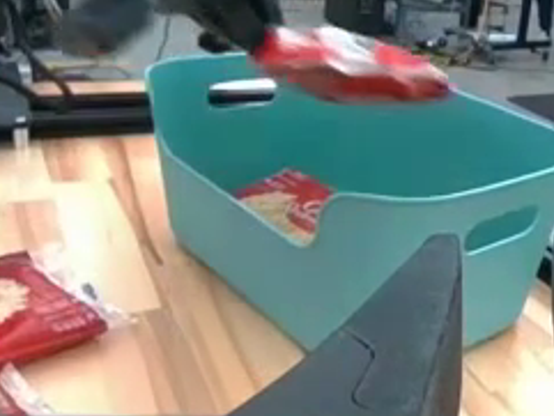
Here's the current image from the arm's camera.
How far does the camera sit from the spot at pixel (552, 5)? Answer in inches. Use a full sentence.
Answer: The range from the camera to the spot at pixel (552, 5) is 174.2 inches.
How far does the camera sit from the spot at pixel (543, 187)? Answer in inches. Use a full sentence.
Answer: The range from the camera to the spot at pixel (543, 187) is 15.4 inches.
How far does the camera sit from the spot at pixel (90, 150)? Answer in inches. Use a full sentence.
Answer: The range from the camera to the spot at pixel (90, 150) is 27.7 inches.
How far does the camera sit from the spot at pixel (212, 129)? Answer in inches. Use a full sentence.
Answer: The range from the camera to the spot at pixel (212, 129) is 22.6 inches.
How far does the camera sit from the spot at pixel (159, 116)? Answer in inches. Use a full sentence.
Answer: The range from the camera to the spot at pixel (159, 116) is 20.9 inches.
